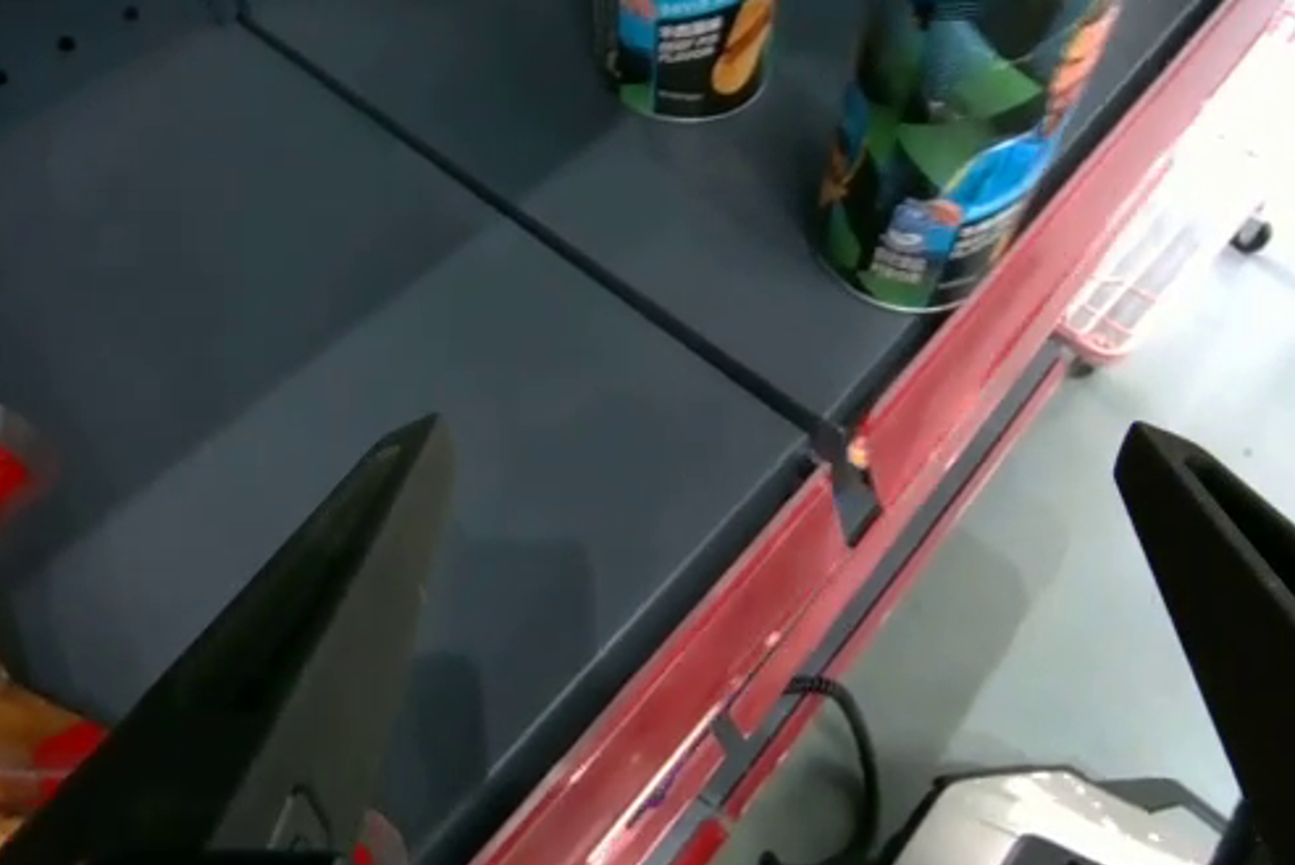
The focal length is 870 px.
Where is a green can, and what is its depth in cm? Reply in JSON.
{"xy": [975, 67], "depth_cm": 22.2}
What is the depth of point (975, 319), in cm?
30.5
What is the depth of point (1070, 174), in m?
0.336
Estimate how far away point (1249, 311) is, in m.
1.614
